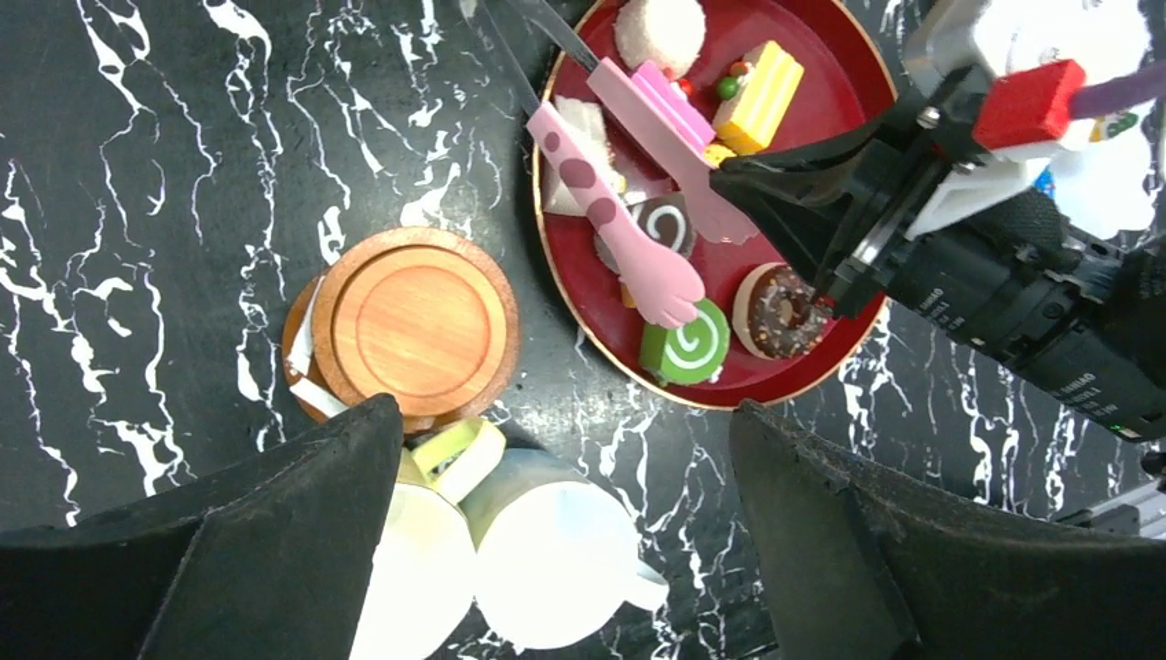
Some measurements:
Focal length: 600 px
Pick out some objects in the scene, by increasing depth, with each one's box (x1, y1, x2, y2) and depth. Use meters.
1. white mug: [349, 419, 506, 660]; 0.250 m
2. white mug: [462, 448, 668, 649]; 0.312 m
3. round wooden coaster: [311, 228, 518, 433]; 0.313 m
4. round wooden coaster: [280, 275, 329, 422]; 0.316 m
5. white square pastry: [543, 96, 627, 217]; 0.354 m
6. chocolate donut: [594, 192, 696, 274]; 0.363 m
7. green cake roll: [639, 298, 732, 386]; 0.374 m
8. yellow cake slice: [712, 41, 804, 155]; 0.386 m
9. red round tray: [534, 0, 895, 408]; 0.448 m

